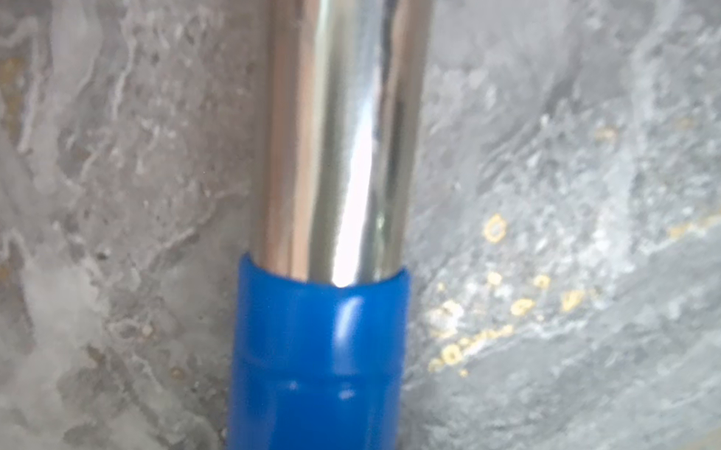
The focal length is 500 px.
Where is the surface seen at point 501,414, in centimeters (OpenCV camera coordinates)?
(2.6, 3.4, 9.7)

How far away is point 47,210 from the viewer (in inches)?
3.05

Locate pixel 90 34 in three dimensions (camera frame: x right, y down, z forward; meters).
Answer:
(-0.042, -0.027, 0.074)

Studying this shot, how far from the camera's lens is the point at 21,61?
0.073 metres

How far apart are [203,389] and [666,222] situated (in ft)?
0.284

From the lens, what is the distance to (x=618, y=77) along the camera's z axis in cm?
8.8

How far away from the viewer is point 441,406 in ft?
0.310

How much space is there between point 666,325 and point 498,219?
0.126 ft

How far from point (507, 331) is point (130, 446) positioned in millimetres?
73

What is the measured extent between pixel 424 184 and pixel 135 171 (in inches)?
1.89

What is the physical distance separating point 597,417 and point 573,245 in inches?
1.32

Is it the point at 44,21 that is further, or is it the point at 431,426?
the point at 431,426

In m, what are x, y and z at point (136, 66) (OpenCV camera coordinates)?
(-0.036, -0.023, 0.076)

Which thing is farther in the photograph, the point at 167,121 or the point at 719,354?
the point at 719,354

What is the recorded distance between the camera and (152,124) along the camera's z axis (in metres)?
0.078

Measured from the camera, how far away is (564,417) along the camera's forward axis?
0.324ft

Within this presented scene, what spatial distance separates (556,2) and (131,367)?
0.091m

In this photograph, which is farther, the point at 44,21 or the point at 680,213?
the point at 680,213

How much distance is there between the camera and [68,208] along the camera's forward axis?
0.078 m

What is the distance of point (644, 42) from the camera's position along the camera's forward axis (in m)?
0.087

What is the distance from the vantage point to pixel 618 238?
9.3 centimetres
